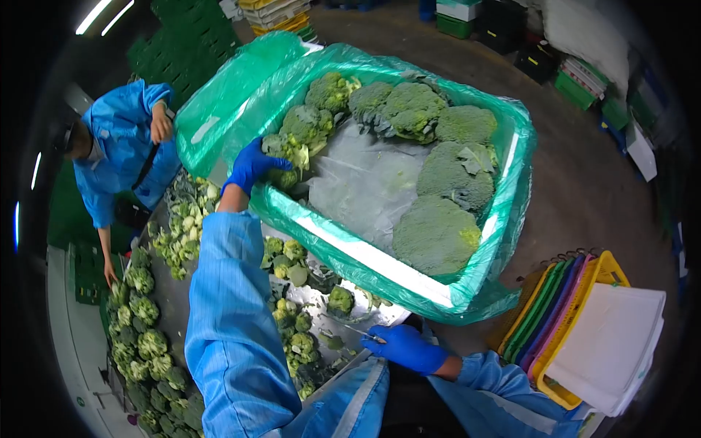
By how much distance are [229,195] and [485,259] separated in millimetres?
397

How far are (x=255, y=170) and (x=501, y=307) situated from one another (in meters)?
0.470

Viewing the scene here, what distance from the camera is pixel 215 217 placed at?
276 mm

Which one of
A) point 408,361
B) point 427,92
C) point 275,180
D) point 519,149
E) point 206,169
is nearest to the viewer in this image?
point 519,149

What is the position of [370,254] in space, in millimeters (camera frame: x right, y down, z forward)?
(18, 52, 317)

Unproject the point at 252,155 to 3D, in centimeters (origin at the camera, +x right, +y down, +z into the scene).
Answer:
(-19.7, -11.7, 37.4)

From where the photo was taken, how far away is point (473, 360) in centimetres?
30.2

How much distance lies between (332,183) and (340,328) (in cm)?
37.3

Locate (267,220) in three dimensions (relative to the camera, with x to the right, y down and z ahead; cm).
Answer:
(-16.8, 0.5, 39.4)

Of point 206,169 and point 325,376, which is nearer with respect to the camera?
point 325,376

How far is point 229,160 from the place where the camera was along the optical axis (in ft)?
1.399

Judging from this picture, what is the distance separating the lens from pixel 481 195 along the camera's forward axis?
30.3cm

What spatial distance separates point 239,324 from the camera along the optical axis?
21.6cm

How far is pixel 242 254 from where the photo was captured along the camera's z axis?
28.5 cm

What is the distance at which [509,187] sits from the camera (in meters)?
0.289

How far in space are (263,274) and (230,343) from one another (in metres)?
0.136

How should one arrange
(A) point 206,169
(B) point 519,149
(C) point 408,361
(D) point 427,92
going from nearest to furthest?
(B) point 519,149 < (C) point 408,361 < (D) point 427,92 < (A) point 206,169

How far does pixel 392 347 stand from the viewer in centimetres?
35.4

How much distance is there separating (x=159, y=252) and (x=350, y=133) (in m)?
0.940

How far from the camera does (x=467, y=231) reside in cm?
27.0

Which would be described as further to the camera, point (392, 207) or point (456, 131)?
point (392, 207)

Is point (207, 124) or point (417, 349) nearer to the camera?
point (417, 349)

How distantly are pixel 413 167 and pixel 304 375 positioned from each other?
0.539 meters
